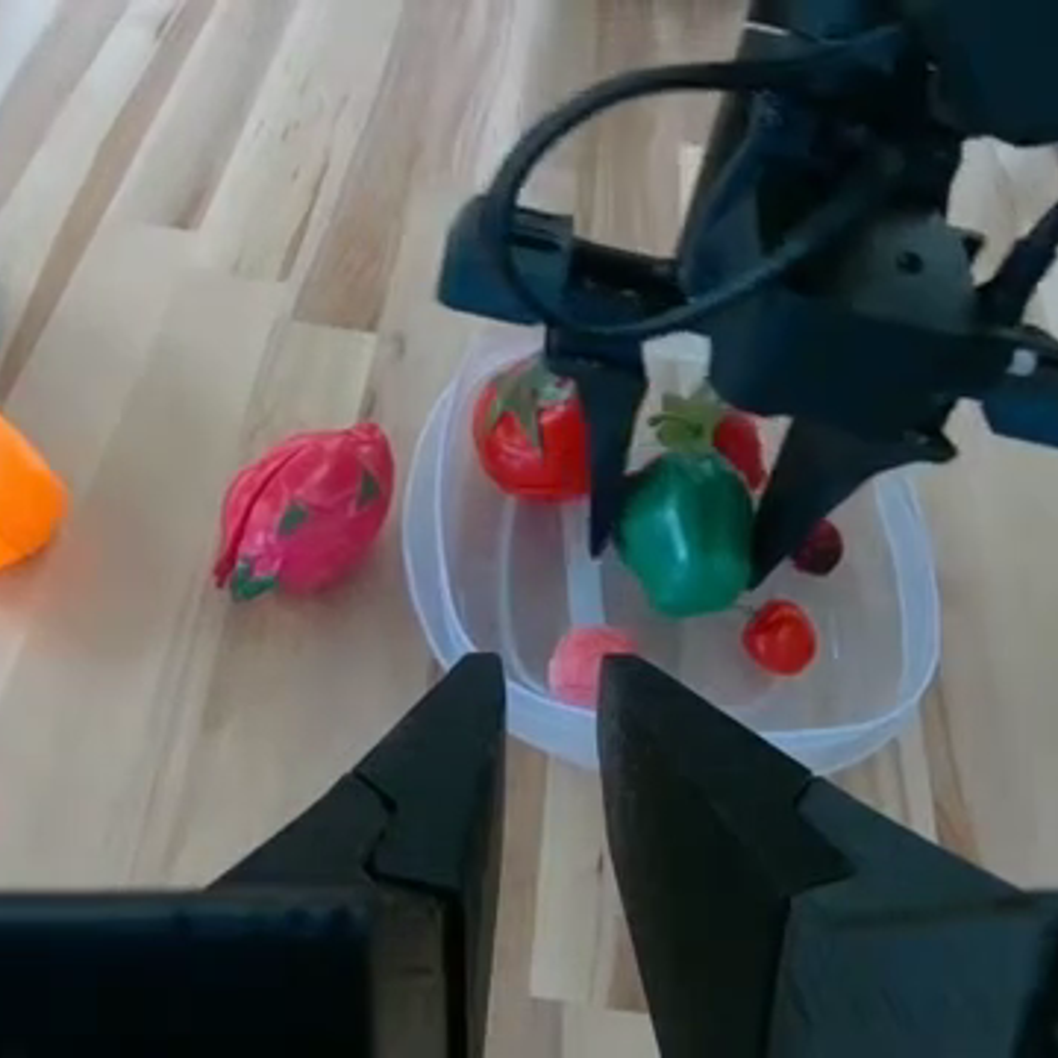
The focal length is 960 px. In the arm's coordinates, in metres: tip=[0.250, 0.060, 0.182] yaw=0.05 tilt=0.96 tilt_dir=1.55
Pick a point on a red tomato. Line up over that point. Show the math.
Red tomato: pixel (533, 433)
Where the gripper would land: (448, 999)
Gap right in the picture ≈ 0.022 m
Gap up in the picture ≈ 0.171 m
Picture right, in the arm's axes = (cos(yaw), sin(yaw)) = (cos(0.05), sin(0.05)) = (0.999, 0.050)
Picture up, in the arm's axes = (-sin(yaw), cos(yaw)) = (-0.050, 0.999)
Move = gap right · picture right + gap up · picture up = 0.022 · (0.999, 0.050) + 0.171 · (-0.050, 0.999) = (0.013, 0.172) m
New position = tip + move = (0.250, 0.060) + (0.013, 0.172) = (0.263, 0.232) m
Distance to move = √(0.013² + 0.172²) = 0.172 m
Lined up before moving (within 0.02 m)? 0.172 ≥ 0.02, so no
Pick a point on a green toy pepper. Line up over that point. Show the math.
Green toy pepper: pixel (689, 542)
Where the gripper would land: (448, 999)
Gap right in the picture ≈ 0.068 m
Gap up in the picture ≈ 0.122 m
Picture right, in the arm's axes = (cos(yaw), sin(yaw)) = (cos(0.05), sin(0.05)) = (0.999, 0.050)
Picture up, in the arm's axes = (-sin(yaw), cos(yaw)) = (-0.050, 0.999)
Move = gap right · picture right + gap up · picture up = 0.068 · (0.999, 0.050) + 0.122 · (-0.050, 0.999) = (0.062, 0.125) m
New position = tip + move = (0.250, 0.060) + (0.062, 0.125) = (0.312, 0.185) m
Distance to move = √(0.062² + 0.125²) = 0.140 m
Lined up before moving (within 0.02 m)? 0.140 ≥ 0.02, so no
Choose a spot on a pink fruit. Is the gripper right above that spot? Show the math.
Pink fruit: pixel (310, 506)
Where the gripper would land: (448, 999)
Gap right in the picture ≈ -0.052 m
Gap up in the picture ≈ 0.140 m
Picture right, in the arm's axes = (cos(yaw), sin(yaw)) = (cos(0.05), sin(0.05)) = (0.999, 0.050)
Picture up, in the arm's axes = (-sin(yaw), cos(yaw)) = (-0.050, 0.999)
Move = gap right · picture right + gap up · picture up = -0.052 · (0.999, 0.050) + 0.140 · (-0.050, 0.999) = (-0.059, 0.137) m
New position = tip + move = (0.250, 0.060) + (-0.059, 0.137) = (0.191, 0.197) m
Distance to move = √((-0.059)² + 0.137²) = 0.149 m
Lined up (within 0.02 m)? 0.149 ≥ 0.02, so no
